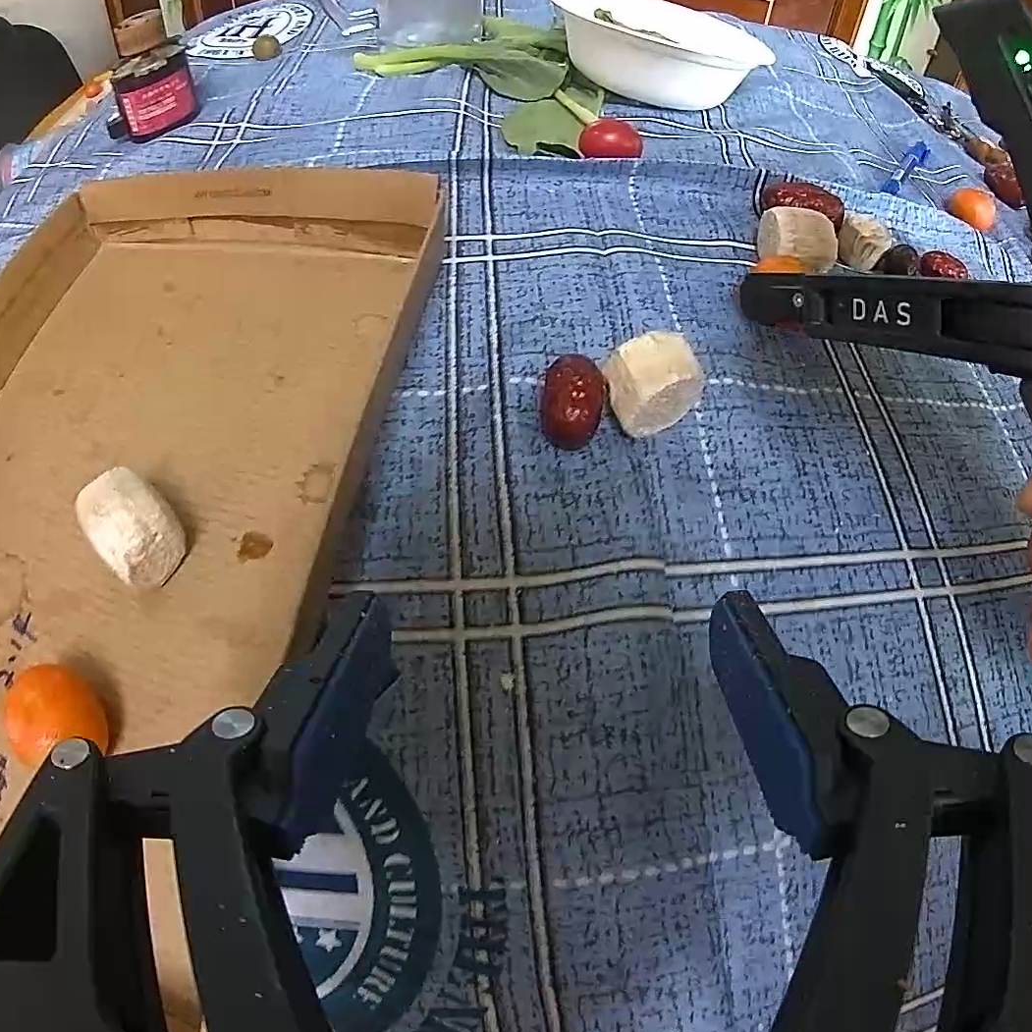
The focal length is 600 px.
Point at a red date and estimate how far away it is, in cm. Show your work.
Location: (572, 385)
Edge pixels: (564, 447), (580, 355)
Size in the image = √((580 − 564)² + (447 − 355)²) = 93 px
True size ≈ 3.1 cm
Depth = focal length × true size ÷ size in the image = 600 × 3.1 ÷ 93 = 20.0 cm
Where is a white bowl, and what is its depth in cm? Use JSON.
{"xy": [692, 70], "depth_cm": 30.0}
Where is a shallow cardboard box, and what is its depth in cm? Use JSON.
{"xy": [201, 331], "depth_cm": 21.2}
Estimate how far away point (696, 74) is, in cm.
30.5
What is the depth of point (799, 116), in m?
0.37
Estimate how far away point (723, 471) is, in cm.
19.8
